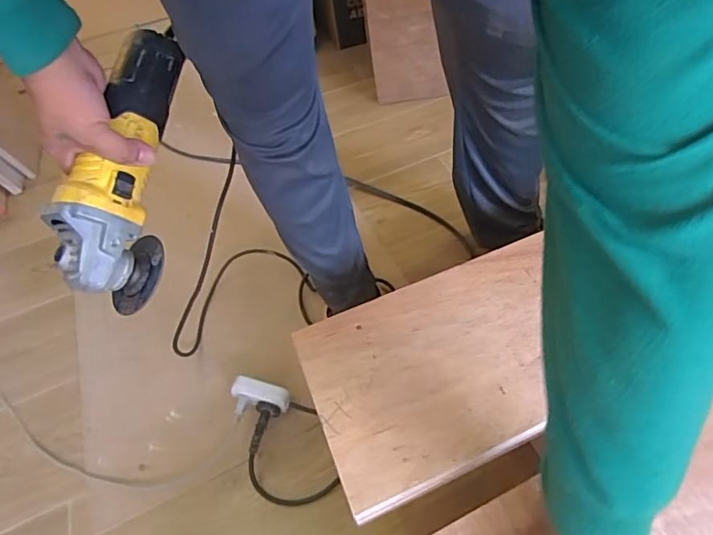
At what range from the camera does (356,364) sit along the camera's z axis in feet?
1.75

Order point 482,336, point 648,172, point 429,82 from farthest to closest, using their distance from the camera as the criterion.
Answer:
point 429,82 > point 482,336 > point 648,172

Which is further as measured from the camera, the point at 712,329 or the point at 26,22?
the point at 26,22

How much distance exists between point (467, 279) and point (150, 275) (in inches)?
13.38

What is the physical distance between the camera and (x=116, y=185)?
479 mm

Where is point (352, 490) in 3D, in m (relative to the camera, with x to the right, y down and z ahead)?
(-0.002, 0.194, 0.454)

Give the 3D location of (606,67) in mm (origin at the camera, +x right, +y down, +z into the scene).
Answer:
(90, -72, 170)

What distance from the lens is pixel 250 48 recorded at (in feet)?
1.60

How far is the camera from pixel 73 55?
0.45m

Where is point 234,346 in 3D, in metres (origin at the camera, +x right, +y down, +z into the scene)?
(-0.198, 0.127, 0.849)

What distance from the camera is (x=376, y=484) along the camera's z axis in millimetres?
454

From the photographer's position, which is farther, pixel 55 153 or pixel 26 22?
pixel 55 153

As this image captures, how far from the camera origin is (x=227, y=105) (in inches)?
21.15

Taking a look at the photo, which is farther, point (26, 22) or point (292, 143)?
point (292, 143)

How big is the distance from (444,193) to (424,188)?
5.2cm

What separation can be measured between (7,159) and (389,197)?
87.8cm

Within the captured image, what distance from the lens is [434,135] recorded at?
3.680ft

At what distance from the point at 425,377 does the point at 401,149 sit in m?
0.78

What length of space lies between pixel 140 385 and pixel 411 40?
0.91 metres

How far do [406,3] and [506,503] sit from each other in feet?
3.12

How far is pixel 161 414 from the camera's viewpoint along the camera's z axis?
0.80 meters

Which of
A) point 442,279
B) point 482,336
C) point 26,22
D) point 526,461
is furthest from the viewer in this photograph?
point 526,461

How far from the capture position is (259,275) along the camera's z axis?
921 millimetres
